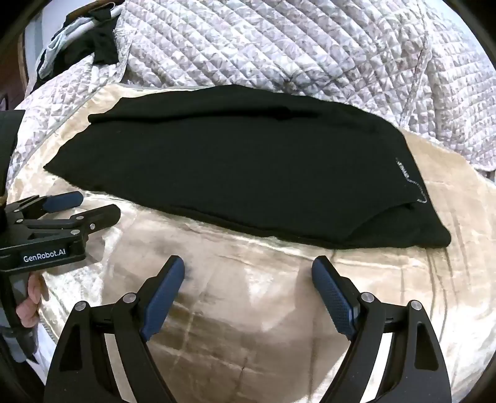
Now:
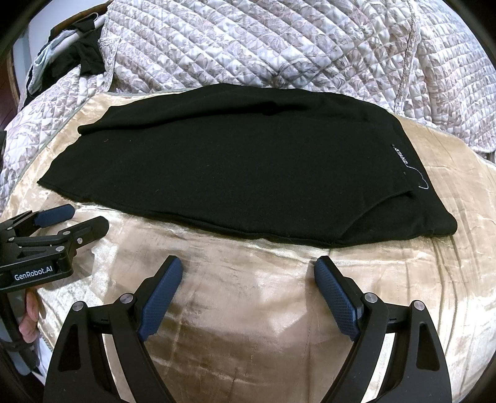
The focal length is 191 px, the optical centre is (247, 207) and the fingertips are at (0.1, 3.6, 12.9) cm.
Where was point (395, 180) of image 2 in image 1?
[396, 191]
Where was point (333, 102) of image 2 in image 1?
[342, 112]
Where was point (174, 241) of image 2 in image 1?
[188, 234]
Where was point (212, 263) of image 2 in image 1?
[226, 257]
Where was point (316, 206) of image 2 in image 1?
[324, 209]
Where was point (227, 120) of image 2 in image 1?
[240, 122]
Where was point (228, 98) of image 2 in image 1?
[240, 100]
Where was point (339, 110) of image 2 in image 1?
[348, 120]
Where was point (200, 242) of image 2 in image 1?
[214, 237]
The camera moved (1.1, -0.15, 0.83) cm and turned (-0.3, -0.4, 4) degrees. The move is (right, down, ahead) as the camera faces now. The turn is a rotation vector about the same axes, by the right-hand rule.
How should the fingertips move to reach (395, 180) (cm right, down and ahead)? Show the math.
In image 1: (396, 191)
Lens distortion: too large to triangulate
Depth ~ 14.2 cm
Right of the camera ~ 14.3 cm
Down from the camera ~ -2.6 cm
Offset = (right, down, depth) - fingertips = (14.3, -2.6, 14.2) - (0.1, 3.6, 12.9) = (14.2, -6.2, 1.3) cm
Between the fingers? no
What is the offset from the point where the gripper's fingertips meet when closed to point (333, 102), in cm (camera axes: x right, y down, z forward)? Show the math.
In image 1: (342, 112)
Lens distortion: too large to triangulate
Depth ~ 23.2 cm
Right of the camera ~ 12.8 cm
Down from the camera ~ -15.7 cm
Offset = (right, down, depth) - fingertips = (12.8, -15.7, 23.2) - (0.1, 3.6, 12.9) = (12.7, -19.3, 10.3) cm
Between the fingers? no
